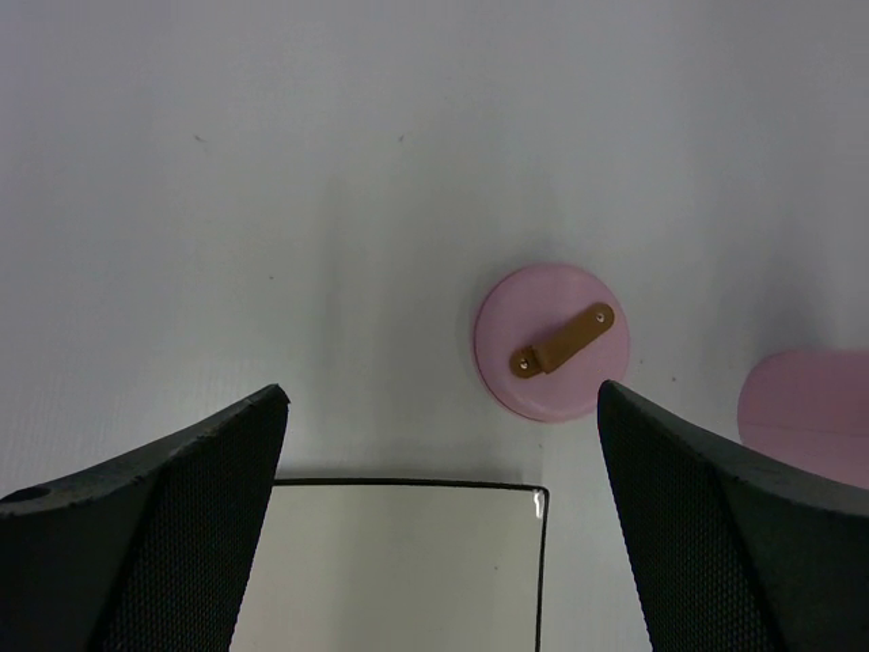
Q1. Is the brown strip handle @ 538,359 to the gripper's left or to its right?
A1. Right.

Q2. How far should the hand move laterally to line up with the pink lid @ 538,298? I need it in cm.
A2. Right: 6.5cm.

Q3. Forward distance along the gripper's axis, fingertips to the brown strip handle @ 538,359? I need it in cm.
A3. 11.6cm.

